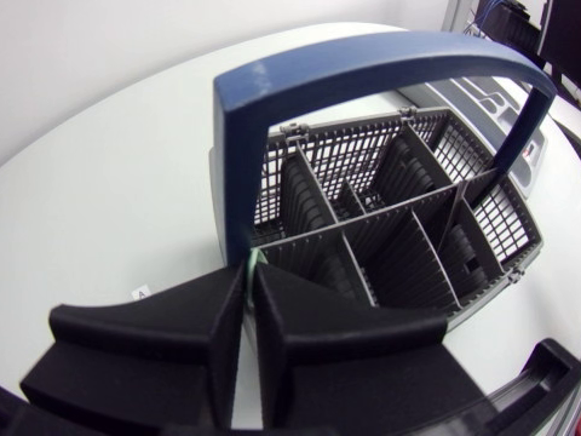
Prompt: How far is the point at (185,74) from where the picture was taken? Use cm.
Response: Looks like 41.1 cm.

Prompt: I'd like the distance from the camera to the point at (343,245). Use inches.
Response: The point at (343,245) sits about 6.0 in away.

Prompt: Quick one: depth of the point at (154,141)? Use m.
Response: Depth: 0.324 m.

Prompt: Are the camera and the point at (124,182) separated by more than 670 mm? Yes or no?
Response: No

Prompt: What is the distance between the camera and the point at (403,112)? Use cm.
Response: About 19.5 cm.

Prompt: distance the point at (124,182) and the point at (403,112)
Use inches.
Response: About 12.2 in, straight-line.

